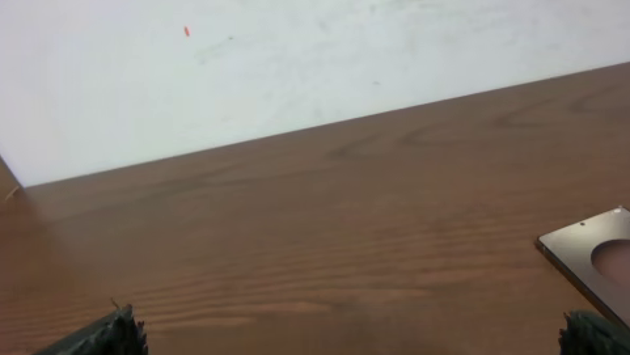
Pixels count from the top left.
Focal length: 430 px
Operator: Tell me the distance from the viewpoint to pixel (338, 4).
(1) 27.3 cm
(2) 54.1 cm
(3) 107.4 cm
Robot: 2
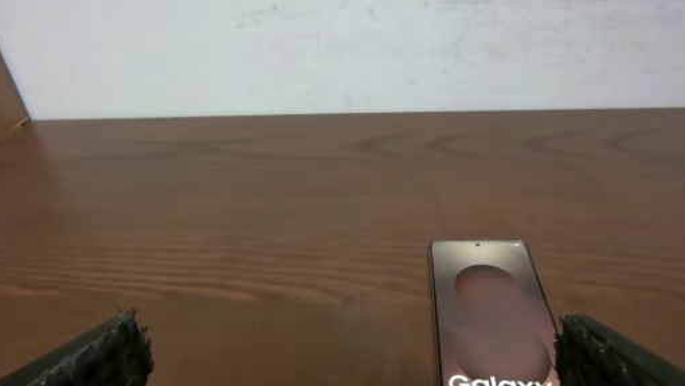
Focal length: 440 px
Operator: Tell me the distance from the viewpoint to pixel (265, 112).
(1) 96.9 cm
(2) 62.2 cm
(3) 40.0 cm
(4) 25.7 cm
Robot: 2
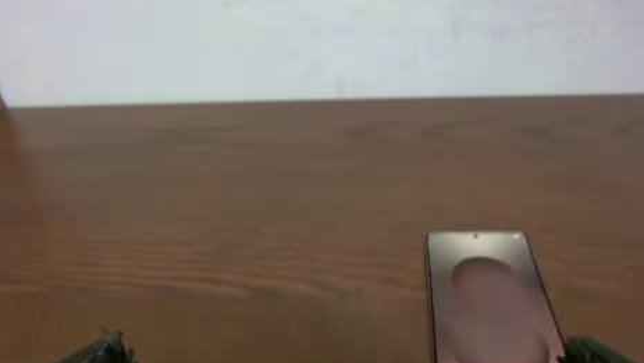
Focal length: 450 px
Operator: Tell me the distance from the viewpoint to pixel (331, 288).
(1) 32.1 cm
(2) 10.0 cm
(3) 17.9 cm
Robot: 1
